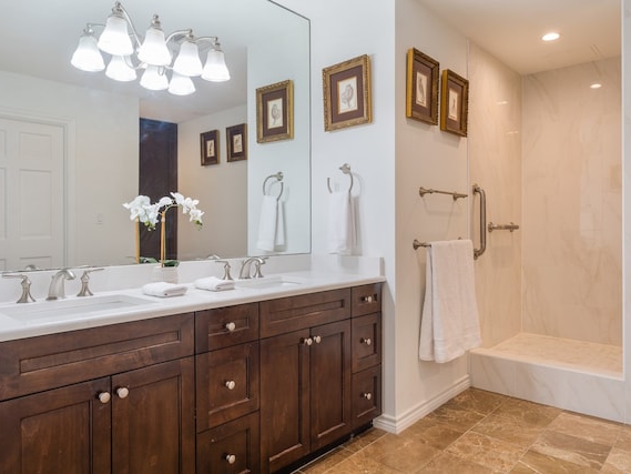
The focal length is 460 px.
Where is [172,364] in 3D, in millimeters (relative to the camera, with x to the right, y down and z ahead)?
(-479, 426, 1533)

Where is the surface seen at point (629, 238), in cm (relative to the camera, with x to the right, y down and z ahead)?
(166, 1, 247)

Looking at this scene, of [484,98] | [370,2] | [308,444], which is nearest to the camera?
[308,444]

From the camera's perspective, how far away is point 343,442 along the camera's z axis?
7.54 feet

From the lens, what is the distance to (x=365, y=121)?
2.48m

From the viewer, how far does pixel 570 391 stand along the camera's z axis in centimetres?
272

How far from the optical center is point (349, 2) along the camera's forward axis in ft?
8.38

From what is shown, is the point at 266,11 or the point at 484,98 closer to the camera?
the point at 266,11

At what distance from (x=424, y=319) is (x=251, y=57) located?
174cm

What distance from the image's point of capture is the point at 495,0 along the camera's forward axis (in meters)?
2.56

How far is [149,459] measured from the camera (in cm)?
147

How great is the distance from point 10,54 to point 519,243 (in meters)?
3.65

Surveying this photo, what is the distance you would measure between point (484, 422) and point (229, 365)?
5.23 feet

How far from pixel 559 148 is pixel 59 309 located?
367cm

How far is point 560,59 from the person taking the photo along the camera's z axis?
137 inches

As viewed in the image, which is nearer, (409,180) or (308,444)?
(308,444)

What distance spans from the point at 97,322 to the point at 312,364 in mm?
1004

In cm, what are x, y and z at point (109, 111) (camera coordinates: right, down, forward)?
(-90, -54, 199)

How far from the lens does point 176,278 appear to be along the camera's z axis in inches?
81.0

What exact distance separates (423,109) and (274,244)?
1125 mm

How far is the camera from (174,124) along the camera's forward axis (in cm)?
222

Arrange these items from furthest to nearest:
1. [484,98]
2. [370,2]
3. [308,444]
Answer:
[484,98] > [370,2] > [308,444]

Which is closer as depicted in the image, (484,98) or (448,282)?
(448,282)
